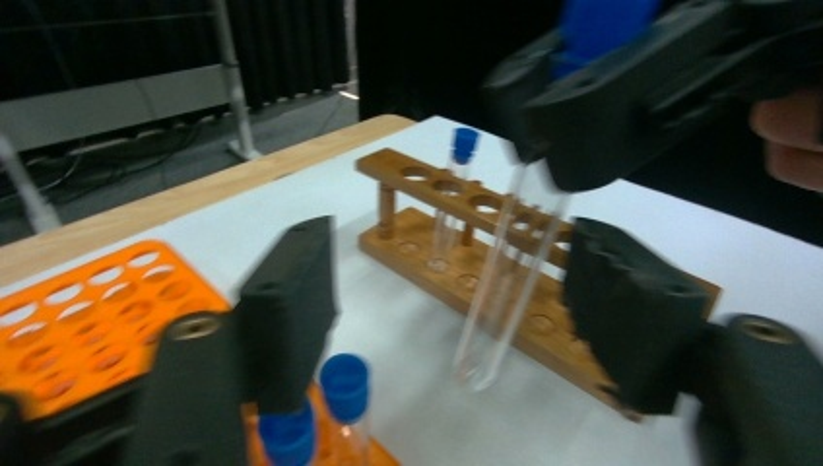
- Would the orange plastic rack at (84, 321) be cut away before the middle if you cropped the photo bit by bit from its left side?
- Yes
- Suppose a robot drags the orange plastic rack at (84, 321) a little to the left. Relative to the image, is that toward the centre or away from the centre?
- Away from the centre
